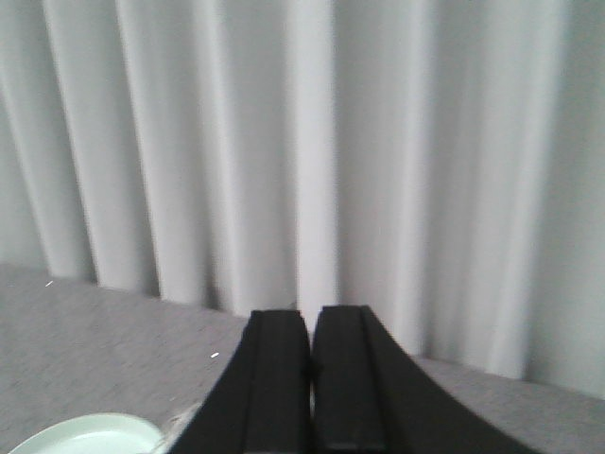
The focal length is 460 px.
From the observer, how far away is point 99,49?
703 millimetres

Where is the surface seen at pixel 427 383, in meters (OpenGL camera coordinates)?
(0.022, -0.028, -0.079)

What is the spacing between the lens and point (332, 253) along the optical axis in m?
0.665

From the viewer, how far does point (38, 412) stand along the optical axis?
57.3cm

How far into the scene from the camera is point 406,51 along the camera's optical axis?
1.796 ft

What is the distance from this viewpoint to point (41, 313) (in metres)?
0.770

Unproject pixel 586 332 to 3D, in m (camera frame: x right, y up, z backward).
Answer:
(0.377, -0.153, -0.617)

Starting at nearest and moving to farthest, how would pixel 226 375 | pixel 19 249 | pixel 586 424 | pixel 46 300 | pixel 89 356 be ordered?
pixel 226 375 < pixel 586 424 < pixel 89 356 < pixel 46 300 < pixel 19 249

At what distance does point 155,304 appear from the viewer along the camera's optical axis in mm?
796

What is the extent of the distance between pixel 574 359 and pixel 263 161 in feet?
1.666

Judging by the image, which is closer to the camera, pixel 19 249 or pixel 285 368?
pixel 285 368

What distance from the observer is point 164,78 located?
2.204ft

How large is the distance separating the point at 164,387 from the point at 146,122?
373 mm

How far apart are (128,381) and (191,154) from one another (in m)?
0.336

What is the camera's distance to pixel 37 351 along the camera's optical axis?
681 millimetres

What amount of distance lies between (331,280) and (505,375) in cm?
27.1

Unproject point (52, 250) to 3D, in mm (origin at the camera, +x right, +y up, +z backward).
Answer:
(-461, -64, -876)

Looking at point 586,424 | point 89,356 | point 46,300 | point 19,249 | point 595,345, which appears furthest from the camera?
point 19,249

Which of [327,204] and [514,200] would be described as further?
[327,204]

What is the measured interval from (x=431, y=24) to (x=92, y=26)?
19.15 inches

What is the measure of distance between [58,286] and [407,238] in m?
0.633

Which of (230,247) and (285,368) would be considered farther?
(230,247)

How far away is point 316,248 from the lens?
0.679 meters
